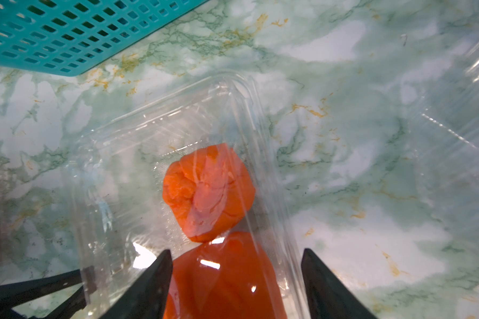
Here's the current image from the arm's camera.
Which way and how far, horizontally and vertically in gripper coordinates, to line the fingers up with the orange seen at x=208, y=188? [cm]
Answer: Aligning the claw with the orange seen at x=208, y=188 in gripper coordinates takes 1.5 cm to the left and 2.1 cm up.
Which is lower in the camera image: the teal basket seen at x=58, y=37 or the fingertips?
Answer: In the camera image, the fingertips appear lower than the teal basket seen at x=58, y=37.
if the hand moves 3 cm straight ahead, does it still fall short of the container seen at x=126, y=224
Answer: yes
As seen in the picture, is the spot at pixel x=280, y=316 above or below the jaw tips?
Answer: In the picture, the spot at pixel x=280, y=316 is below the jaw tips.
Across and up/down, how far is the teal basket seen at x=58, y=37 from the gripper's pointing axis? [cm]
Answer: The gripper should go 14.3 cm to the left and 10.4 cm up.
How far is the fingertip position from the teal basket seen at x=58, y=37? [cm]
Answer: 20.8 cm from the fingertips.
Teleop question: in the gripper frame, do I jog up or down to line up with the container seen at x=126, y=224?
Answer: In the tool frame, the vertical direction toward the container seen at x=126, y=224 is down.
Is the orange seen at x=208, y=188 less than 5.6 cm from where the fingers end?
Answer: yes
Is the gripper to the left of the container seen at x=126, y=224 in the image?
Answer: no
